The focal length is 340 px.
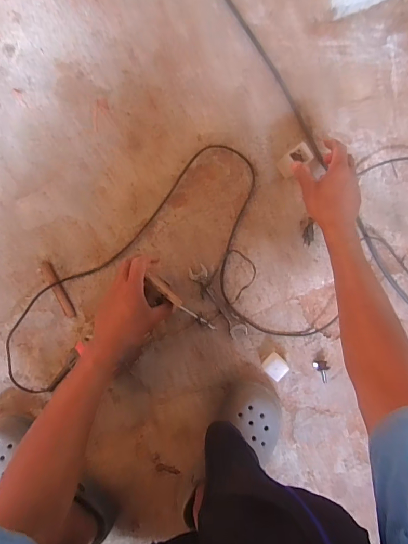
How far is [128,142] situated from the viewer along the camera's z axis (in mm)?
605

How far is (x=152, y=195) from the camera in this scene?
0.607 meters

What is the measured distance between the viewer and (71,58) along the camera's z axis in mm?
602

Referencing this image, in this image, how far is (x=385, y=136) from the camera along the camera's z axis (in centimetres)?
61.6

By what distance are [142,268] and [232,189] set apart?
22.1cm

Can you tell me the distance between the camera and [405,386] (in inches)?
14.44

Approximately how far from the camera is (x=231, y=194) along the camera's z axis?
0.613 meters

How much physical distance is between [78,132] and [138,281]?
0.968ft

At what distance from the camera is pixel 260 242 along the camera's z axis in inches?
24.32

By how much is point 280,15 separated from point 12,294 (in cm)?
68.2

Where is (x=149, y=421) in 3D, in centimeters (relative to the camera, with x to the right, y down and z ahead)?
(-9.5, 26.7, 61.5)

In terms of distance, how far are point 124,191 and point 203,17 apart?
1.091 ft

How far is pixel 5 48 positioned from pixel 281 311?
66.0cm

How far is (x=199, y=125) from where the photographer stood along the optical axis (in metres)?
0.608

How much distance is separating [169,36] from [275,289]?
484mm

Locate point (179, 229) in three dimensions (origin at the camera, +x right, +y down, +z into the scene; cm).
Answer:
(-4.2, -7.7, 61.3)

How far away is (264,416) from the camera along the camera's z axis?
1.862 ft

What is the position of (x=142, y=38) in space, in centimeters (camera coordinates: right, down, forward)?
(-10.6, -40.7, 60.8)
